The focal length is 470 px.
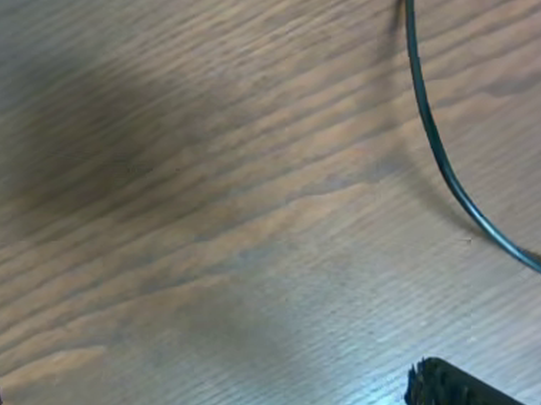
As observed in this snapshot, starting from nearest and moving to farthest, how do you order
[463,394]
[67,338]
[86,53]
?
[463,394], [67,338], [86,53]

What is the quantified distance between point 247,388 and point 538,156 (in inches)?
7.52

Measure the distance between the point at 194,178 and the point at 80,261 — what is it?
0.07 meters

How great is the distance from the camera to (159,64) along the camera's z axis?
251 mm

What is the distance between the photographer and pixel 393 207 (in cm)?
25.1

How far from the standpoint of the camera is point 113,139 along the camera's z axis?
9.56 inches

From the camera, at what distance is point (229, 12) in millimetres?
259

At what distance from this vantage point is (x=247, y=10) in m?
0.26

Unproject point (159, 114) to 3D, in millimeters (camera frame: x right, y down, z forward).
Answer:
(-61, -47, 247)

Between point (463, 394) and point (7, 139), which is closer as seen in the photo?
point (463, 394)

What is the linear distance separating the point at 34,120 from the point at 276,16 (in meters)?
0.14

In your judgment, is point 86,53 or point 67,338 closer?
point 67,338

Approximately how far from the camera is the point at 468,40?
26.7 centimetres

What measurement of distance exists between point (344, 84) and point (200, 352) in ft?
0.53

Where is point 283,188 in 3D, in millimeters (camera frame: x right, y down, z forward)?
(6, -7, 247)

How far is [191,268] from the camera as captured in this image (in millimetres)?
237

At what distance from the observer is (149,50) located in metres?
0.25

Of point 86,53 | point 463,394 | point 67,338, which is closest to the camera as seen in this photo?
point 463,394

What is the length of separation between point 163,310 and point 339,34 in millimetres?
174

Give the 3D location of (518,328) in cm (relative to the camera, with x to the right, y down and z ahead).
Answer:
(12.2, 6.3, 24.7)

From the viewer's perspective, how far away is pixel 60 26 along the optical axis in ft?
0.82

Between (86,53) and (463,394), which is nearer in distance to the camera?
(463,394)

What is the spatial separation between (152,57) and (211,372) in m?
0.17
